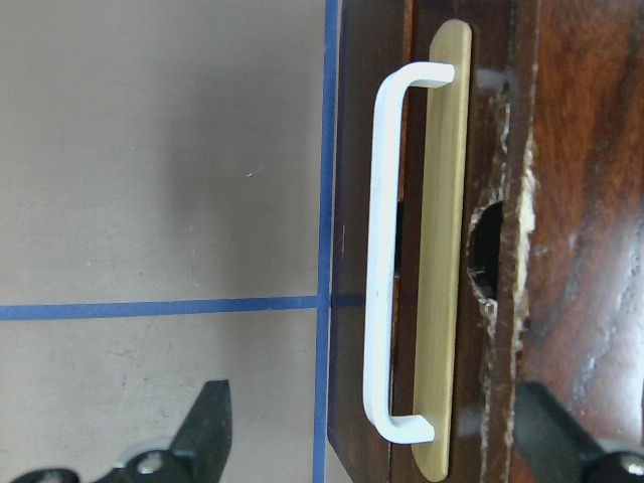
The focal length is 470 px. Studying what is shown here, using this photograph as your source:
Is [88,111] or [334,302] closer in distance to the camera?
[88,111]

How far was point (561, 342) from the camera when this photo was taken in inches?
6.73

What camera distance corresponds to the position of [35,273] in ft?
0.996

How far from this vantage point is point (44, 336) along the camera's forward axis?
0.308m

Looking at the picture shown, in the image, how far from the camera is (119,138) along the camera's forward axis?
31.2cm

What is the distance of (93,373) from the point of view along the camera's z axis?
318 millimetres

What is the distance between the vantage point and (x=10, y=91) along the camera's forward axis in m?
0.291

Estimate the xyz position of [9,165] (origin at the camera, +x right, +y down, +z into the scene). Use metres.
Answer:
(-0.200, -0.049, 0.294)

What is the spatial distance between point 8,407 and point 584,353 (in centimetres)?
33.7

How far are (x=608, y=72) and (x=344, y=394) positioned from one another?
0.833 ft

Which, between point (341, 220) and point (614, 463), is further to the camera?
point (341, 220)

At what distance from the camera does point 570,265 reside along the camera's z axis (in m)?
0.169

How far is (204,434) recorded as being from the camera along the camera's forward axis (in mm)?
118

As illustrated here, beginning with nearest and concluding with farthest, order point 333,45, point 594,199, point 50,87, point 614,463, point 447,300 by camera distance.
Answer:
1. point 614,463
2. point 594,199
3. point 447,300
4. point 50,87
5. point 333,45

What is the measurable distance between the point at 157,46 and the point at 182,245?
135mm

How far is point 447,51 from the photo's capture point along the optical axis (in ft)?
0.658

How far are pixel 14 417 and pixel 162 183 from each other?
0.182m

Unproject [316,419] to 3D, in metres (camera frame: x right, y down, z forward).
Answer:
(-0.007, 0.139, 0.368)

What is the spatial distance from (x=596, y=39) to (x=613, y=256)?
0.078 meters

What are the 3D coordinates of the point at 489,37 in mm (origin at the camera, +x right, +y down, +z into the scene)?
(63, -78, 178)

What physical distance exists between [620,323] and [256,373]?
0.813 feet

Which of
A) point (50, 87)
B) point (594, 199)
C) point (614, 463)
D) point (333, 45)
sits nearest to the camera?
point (614, 463)

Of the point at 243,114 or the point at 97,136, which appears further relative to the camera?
the point at 243,114
